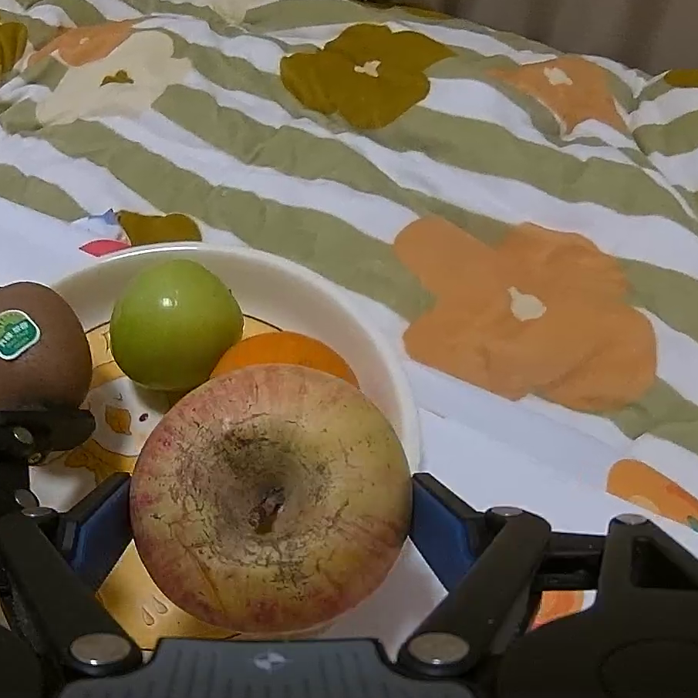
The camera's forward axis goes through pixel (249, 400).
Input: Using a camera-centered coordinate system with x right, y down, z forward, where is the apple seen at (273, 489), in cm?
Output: 0.2, 2.9, 11.5
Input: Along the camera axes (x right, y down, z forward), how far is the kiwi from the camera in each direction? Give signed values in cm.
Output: -8.5, 0.3, 19.4
